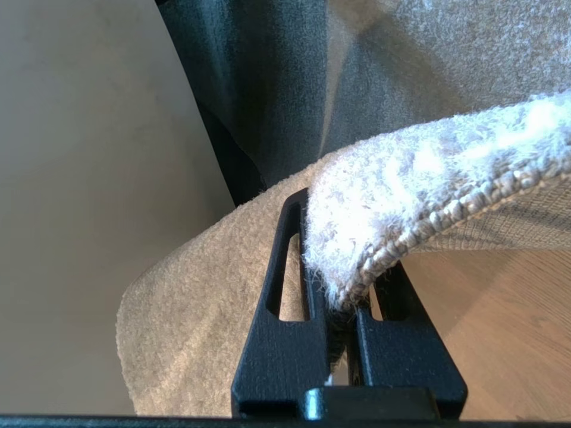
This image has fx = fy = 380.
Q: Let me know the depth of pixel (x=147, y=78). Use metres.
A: Close to 0.23 m.
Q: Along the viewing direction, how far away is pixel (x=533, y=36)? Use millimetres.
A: Somewhere near 181 mm.
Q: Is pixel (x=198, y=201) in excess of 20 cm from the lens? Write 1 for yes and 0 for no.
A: 1
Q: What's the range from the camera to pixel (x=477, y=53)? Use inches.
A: The depth is 8 in.
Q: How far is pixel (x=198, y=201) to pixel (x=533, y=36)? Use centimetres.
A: The distance is about 24 cm.
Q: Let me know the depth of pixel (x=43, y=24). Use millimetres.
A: The camera is 175 mm from pixel (x=43, y=24).
